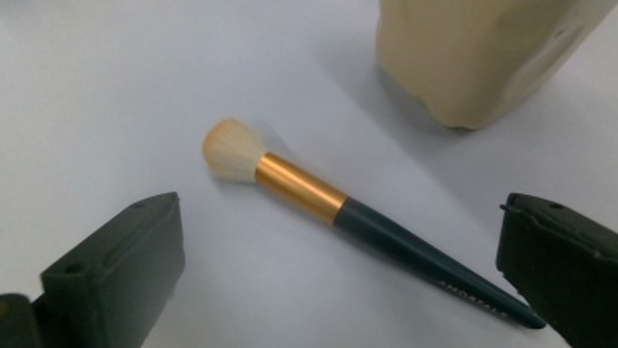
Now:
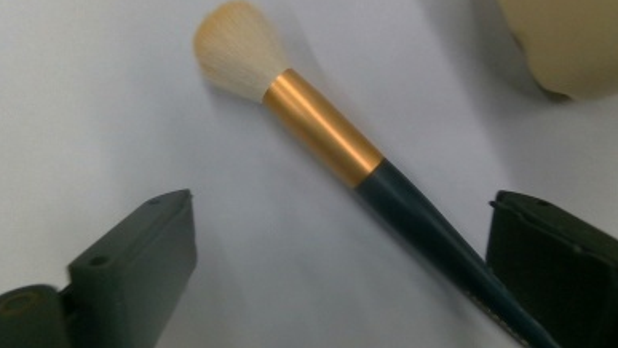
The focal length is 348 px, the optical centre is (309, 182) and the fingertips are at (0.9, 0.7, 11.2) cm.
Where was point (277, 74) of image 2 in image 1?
[260, 156]
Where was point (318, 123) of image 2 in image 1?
[296, 183]
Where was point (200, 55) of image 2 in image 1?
[207, 156]
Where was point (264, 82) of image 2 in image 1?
[253, 164]
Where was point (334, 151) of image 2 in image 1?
[311, 200]
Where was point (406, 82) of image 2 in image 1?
[354, 146]
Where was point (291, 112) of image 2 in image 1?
[275, 180]
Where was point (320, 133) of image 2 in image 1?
[298, 190]
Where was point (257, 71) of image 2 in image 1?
[247, 157]
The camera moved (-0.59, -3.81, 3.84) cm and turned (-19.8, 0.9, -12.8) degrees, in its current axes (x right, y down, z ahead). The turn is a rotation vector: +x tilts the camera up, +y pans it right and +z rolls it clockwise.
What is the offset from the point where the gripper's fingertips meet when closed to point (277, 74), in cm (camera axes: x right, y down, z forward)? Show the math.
In image 1: (260, 156)
Lens distortion: small
With the camera's turn undone = (260, 156) rotated by (19.8, -0.9, 12.8) degrees = (271, 15)
Disparity in y = 15 - 74 = -59 px
Pixels from centre = 15 - 182 = -167 px
Depth = (focal length * move down - pixels from centre * move ahead) / disparity = (348 * (-3.81) - (-167) * 3.84) / (-59) = (-1325.88 - (-641.28)) / (-59) = -684.6 / (-59) = 11.6 cm
Right of the camera = (x - centre x) * depth / focal length = (277 - 309) * 11.6 / 348 = -1.1 cm
Down from the camera = (y - centre y) * depth / focal length = (74 - 182) * 11.6 / 348 = -3.6 cm
Offset = (right, down, depth) - fingertips = (-1.1, -3.6, 11.6) - (0.9, 0.7, 11.2) = (-2.0, -4.3, 0.4) cm
Would the fingertips close on that exact spot? no
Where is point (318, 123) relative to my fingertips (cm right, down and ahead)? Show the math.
In image 1: (296, 183)
Lens distortion: small
With the camera's turn undone = (296, 183) rotated by (19.8, -0.9, 12.8) degrees = (304, 55)
Disparity in y = 55 - 123 = -68 px
Pixels from centre = 55 - 182 = -127 px
Depth = (focal length * move down - pixels from centre * move ahead) / disparity = (348 * (-3.81) - (-127) * 3.84) / (-68) = (-1325.88 - (-487.68)) / (-68) = -838.2 / (-68) = 12.3 cm
Right of the camera = (x - centre x) * depth / focal length = (318 - 309) * 12.3 / 348 = 0.3 cm
Down from the camera = (y - centre y) * depth / focal length = (123 - 182) * 12.3 / 348 = -2.1 cm
Offset = (right, down, depth) - fingertips = (0.3, -2.1, 12.3) - (0.9, 0.7, 11.2) = (-0.6, -2.8, 1.1) cm
Would the fingertips close on that exact spot? no
